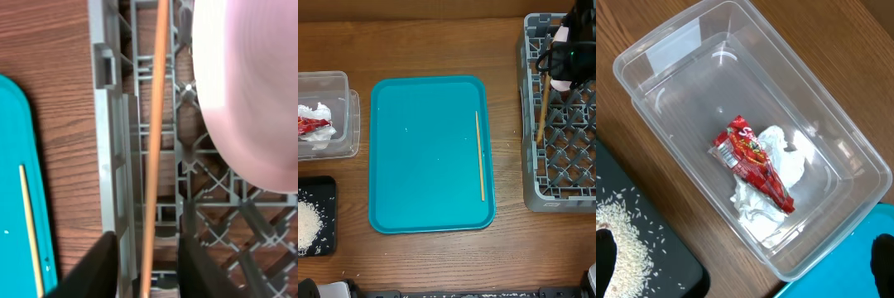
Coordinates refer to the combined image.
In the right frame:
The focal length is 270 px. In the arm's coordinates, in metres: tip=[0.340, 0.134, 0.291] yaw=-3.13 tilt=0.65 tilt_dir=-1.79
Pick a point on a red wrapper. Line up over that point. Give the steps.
Red wrapper: pixel (757, 166)
Spot straight below the gripper: (708, 209)
Error right in the image: about 0.055 m
Error up in the image: about 0.055 m
Image right, in the arm's axes = (cos(yaw), sin(yaw)) = (cos(-3.13), sin(-3.13)) = (-1.000, -0.012)
Image up, in the arm's axes = (-sin(yaw), cos(yaw)) = (0.012, -1.000)
Move = error right * image right + error up * image up = 0.055 * (-1.000, -0.012) + 0.055 * (0.012, -1.000) = (-0.054, -0.056) m
Goal = tip + move = (0.340, 0.134) + (-0.054, -0.056) = (0.286, 0.078) m
Length of the move = sqrt((-0.054)^2 + (-0.056)^2) = 0.078 m
Lined up already (within 0.02 m)? 0.078 >= 0.02, so no
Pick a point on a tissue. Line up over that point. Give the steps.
Tissue: pixel (781, 161)
Spot straight below the gripper: (708, 209)
Error right in the image: about 0.097 m
Error up in the image: about 0.067 m
Image right, in the arm's axes = (cos(yaw), sin(yaw)) = (cos(-3.13), sin(-3.13)) = (-1.000, -0.012)
Image up, in the arm's axes = (-sin(yaw), cos(yaw)) = (0.012, -1.000)
Move = error right * image right + error up * image up = 0.097 * (-1.000, -0.012) + 0.067 * (0.012, -1.000) = (-0.096, -0.068) m
Goal = tip + move = (0.340, 0.134) + (-0.096, -0.068) = (0.244, 0.066) m
Length of the move = sqrt((-0.096)^2 + (-0.068)^2) = 0.118 m
Lined up already (within 0.02 m)? 0.118 >= 0.02, so no
